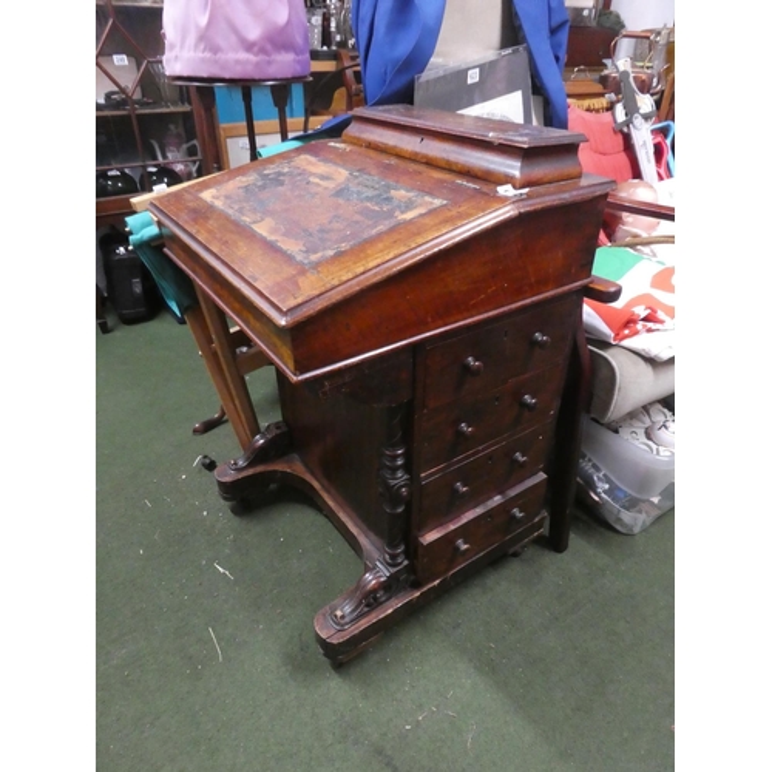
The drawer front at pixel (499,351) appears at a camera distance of 1.25 metres.
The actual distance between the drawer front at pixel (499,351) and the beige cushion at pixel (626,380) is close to 0.41 metres.
